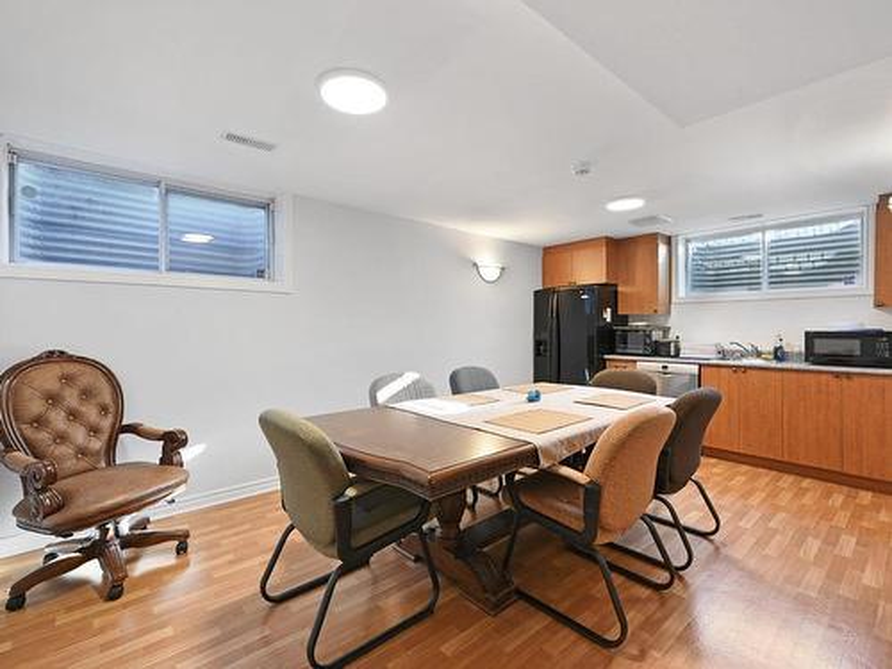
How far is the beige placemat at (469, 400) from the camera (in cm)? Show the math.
Endpoints: (447, 399), (498, 399)
True size: about 32.0 cm
Size in the image = 498 - 447 = 51 px
Focal length: about 420 px
Distance from the camera = focal length * true size / size in the image = 420 * 32.0 / 51 = 263.5 cm
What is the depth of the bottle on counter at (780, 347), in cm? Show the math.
Endpoints: (778, 335), (780, 362)
True size: about 25.6 cm
Size in the image = sqrt((780 - 778)^2 + (362 - 335)^2) = 27 px
Distance from the camera = focal length * true size / size in the image = 420 * 25.6 / 27 = 398.2 cm
